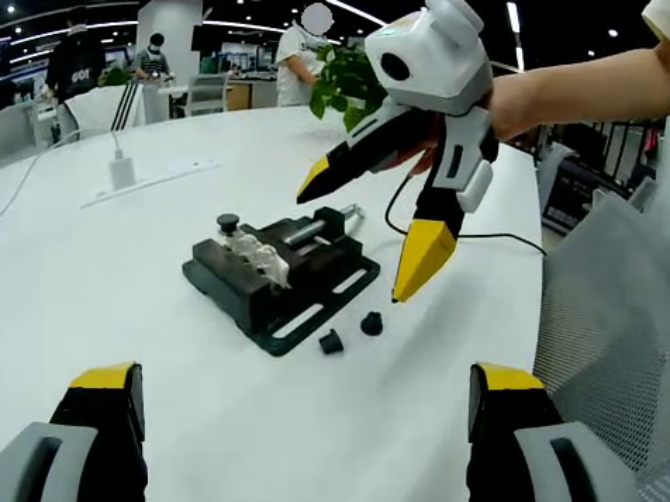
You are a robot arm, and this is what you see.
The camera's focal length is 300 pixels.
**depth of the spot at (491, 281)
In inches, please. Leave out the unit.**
12.8

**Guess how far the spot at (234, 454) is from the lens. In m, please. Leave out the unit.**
0.136

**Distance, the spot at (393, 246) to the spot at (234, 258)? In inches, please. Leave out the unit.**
8.0

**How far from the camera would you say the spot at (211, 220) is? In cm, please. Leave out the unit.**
35.3

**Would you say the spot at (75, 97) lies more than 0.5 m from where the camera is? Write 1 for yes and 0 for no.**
1

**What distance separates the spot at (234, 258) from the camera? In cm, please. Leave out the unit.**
22.0

